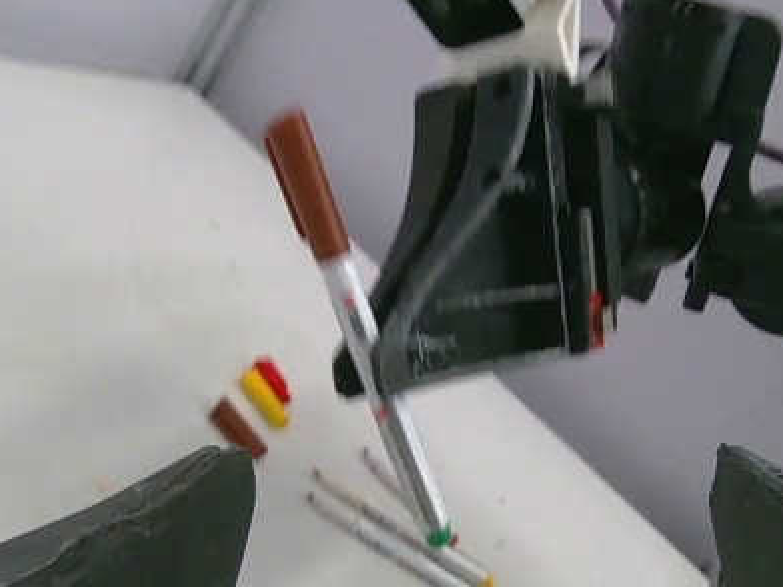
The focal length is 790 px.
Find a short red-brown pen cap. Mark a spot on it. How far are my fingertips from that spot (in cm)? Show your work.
Where the fingertips would meet: pixel (478, 465), depth ~ 14.9 cm
Short red-brown pen cap: pixel (291, 143), depth ~ 20.7 cm
Forward = object depth - fingertip depth = 20.7 - 14.9 = 5.8 cm
Right of the fingertips ~ -4.9 cm
Down from the fingertips ~ -7.8 cm
Straight-line distance = sqrt(forward**2 + right**2 + down**2) = sqrt(5.8**2 + (-4.9)**2 + (-7.8)**2) = 10.9 cm
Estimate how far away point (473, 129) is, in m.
0.266
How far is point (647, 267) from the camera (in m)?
0.335
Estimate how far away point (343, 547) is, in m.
0.443
